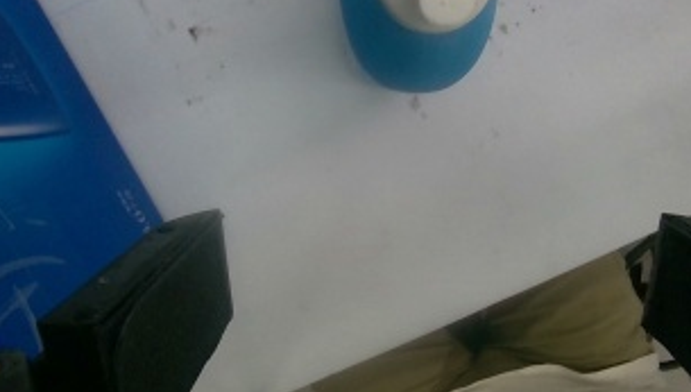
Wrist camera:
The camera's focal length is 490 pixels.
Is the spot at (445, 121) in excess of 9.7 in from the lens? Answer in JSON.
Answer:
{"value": true}
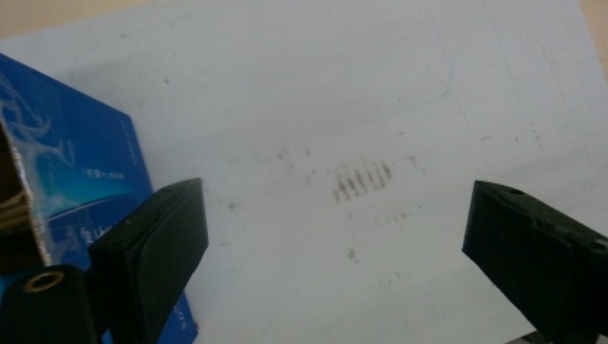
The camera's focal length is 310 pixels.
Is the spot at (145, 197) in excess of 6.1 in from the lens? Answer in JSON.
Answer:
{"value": true}
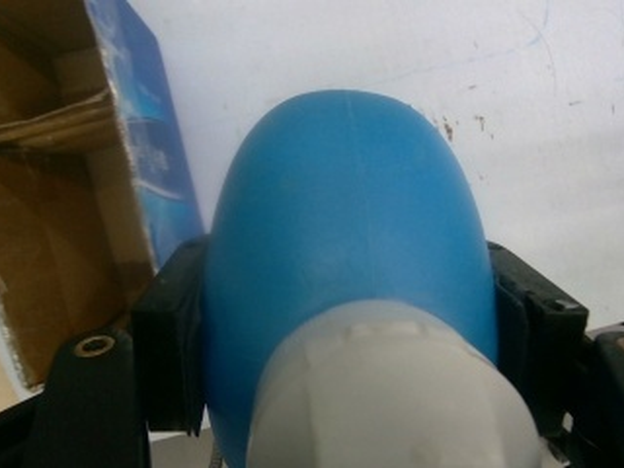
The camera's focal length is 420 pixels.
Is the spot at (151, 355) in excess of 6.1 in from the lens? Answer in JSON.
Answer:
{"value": false}
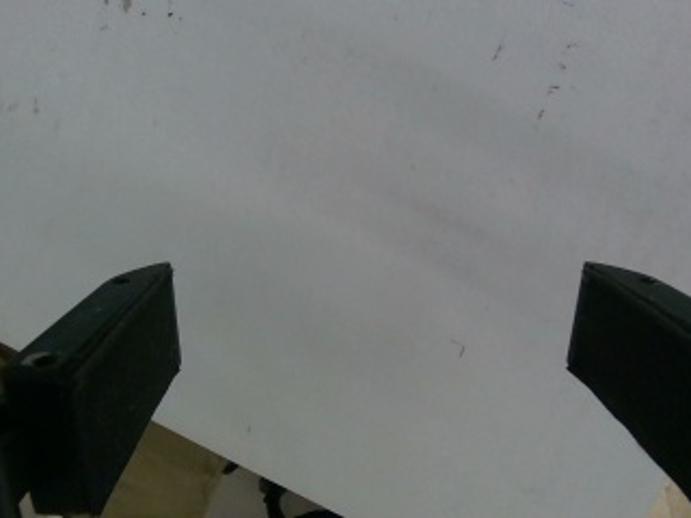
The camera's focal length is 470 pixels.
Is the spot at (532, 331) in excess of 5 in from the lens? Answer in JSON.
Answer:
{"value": true}
